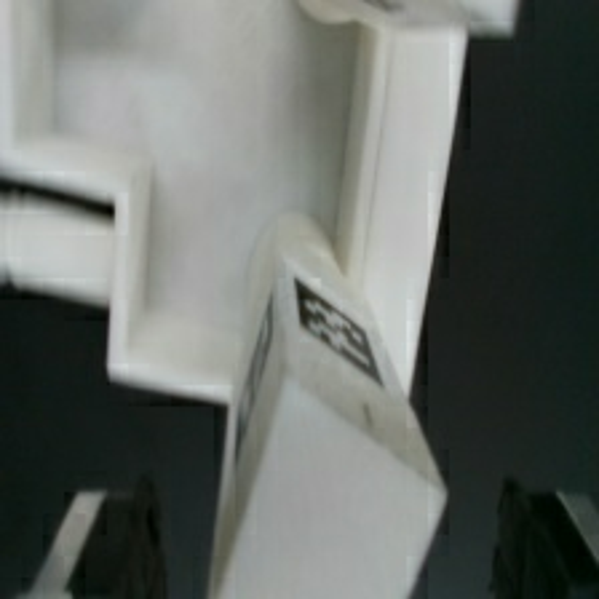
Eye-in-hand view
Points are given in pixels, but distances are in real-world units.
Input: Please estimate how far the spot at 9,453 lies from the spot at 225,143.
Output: Somewhere around 105 mm.
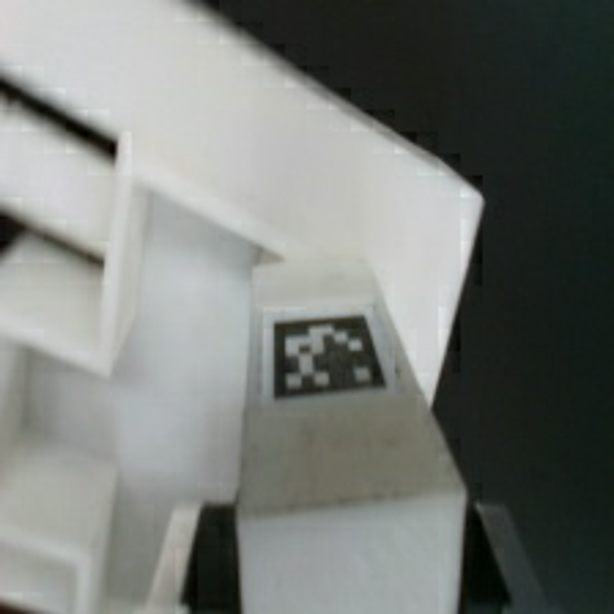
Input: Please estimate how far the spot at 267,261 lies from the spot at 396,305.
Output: Somewhere around 36 mm.
